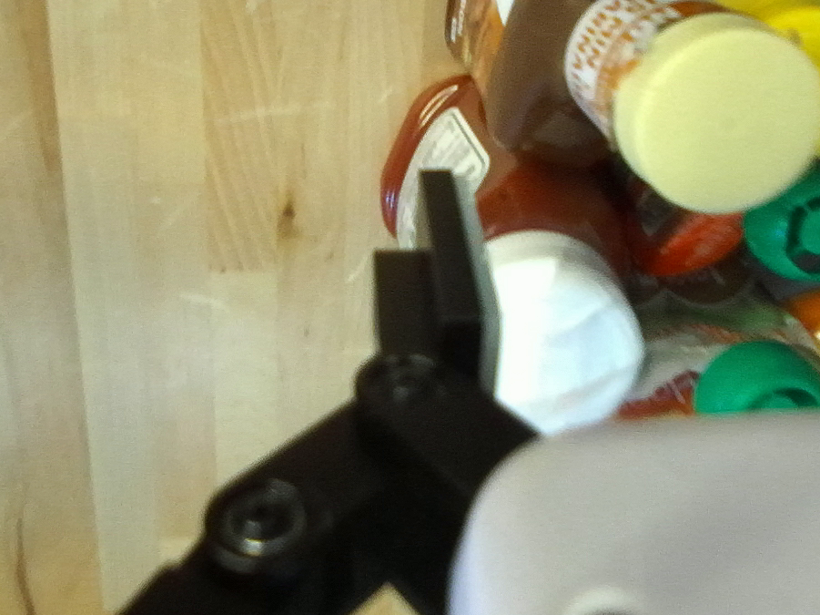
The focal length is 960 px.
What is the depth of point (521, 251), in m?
0.251
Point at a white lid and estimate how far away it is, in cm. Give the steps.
Location: (723, 105)
Opposite edges: (662, 196), (779, 34)
Span in the image = √((779 - 662)² + (196 - 34)²) = 200 px
Real span ≈ 3.4 cm
Depth = focal length · real span / span in the image = 960 · 3.4 / 200 = 16.3 cm
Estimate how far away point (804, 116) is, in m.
0.168
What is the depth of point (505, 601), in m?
0.077
